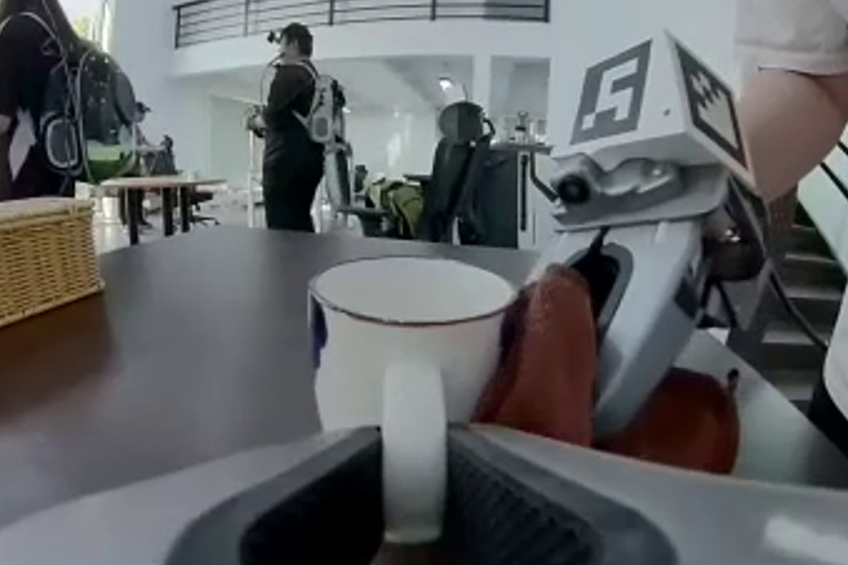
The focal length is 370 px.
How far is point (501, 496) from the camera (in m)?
0.078
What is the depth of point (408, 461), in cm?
9.9
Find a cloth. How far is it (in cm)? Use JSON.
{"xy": [551, 358], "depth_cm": 10.5}
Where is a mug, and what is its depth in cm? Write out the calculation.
Pixel: (408, 331)
Edges: (316, 374), (471, 413)
Apparent size = √((471 − 316)² + (413 − 374)²) = 160 px
Real size ≈ 5.4 cm
Depth = focal length × real size / apparent size = 370 × 5.4 / 160 = 12.5 cm
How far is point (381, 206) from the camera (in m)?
1.799
